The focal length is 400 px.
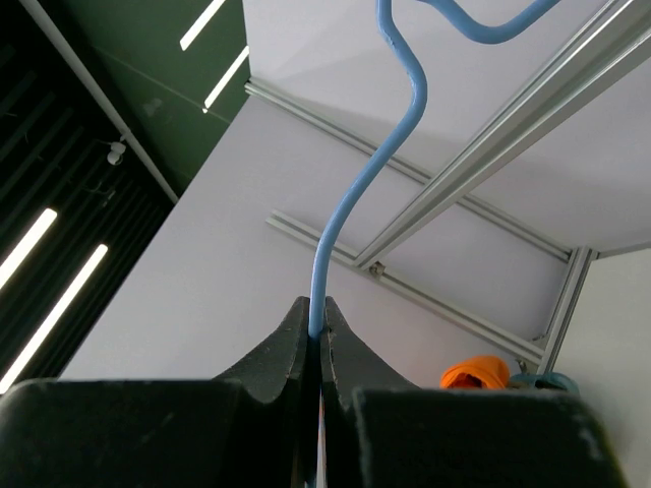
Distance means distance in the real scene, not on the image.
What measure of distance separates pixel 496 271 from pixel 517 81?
487 mm

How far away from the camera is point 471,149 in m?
0.335

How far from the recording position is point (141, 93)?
2200 millimetres

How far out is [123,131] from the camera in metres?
2.481

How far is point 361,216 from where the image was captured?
0.953 m

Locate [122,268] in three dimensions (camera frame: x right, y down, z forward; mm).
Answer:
(-1634, 173, 3195)

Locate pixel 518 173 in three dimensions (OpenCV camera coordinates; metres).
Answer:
(0.402, -0.154, 0.824)

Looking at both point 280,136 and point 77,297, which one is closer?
point 280,136

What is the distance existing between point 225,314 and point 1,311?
2.429m

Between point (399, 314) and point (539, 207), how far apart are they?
0.400m

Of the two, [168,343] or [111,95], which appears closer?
[168,343]

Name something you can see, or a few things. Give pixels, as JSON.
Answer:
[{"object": "blue wire", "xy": [351, 203]}]

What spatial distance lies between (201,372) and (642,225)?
940 millimetres

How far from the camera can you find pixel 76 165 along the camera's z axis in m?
2.441

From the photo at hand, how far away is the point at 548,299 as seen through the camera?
0.971 metres

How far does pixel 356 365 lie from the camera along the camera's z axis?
0.274 feet

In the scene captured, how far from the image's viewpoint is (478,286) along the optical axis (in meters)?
0.955

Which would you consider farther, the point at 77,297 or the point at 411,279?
the point at 77,297
